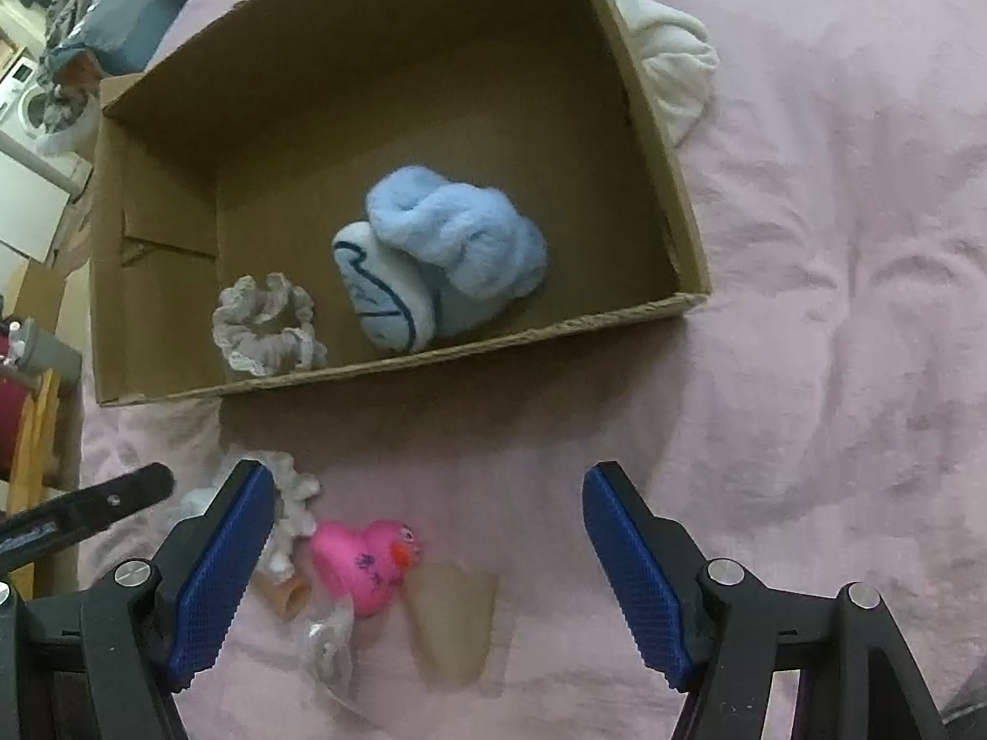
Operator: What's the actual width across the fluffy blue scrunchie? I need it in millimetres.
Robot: About 36 mm
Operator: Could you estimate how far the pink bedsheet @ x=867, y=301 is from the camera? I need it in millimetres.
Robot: About 165 mm
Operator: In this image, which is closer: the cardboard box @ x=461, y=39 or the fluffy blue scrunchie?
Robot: The fluffy blue scrunchie
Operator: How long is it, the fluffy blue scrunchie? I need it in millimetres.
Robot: About 83 mm
